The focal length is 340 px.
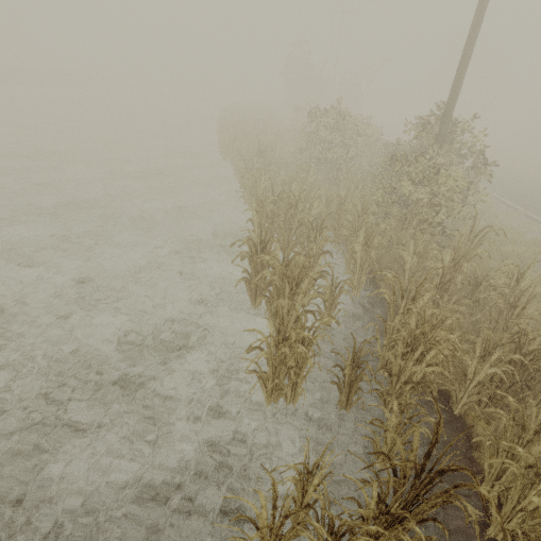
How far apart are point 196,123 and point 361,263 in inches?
1183

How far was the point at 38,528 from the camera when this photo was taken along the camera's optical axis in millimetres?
3227

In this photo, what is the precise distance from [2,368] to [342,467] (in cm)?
500

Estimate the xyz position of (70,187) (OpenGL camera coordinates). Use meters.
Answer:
(-7.17, 2.95, -12.17)

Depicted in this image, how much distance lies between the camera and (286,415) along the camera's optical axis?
4.81m

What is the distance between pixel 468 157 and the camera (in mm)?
11179

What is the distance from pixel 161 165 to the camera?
16.8m

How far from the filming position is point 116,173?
47.6 feet

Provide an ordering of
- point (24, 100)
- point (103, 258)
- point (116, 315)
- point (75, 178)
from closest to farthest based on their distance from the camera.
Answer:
point (116, 315) → point (103, 258) → point (75, 178) → point (24, 100)

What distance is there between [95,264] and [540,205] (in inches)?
766

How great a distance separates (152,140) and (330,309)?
20.2 metres

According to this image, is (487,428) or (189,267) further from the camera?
(189,267)

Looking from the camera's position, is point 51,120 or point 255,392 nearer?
point 255,392

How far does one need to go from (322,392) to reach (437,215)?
5798mm

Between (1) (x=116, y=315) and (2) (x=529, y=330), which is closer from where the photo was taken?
(2) (x=529, y=330)

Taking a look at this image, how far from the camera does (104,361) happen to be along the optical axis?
5247 mm

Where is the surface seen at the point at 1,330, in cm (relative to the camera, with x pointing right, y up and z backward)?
(-448, -100, -554)

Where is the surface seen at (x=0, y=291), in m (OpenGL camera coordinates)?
(-5.19, -0.42, -6.42)

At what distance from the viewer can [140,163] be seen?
1665 cm

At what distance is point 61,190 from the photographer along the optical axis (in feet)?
38.5

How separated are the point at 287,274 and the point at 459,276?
3202 millimetres

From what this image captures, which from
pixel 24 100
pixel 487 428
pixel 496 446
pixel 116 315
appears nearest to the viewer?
pixel 496 446
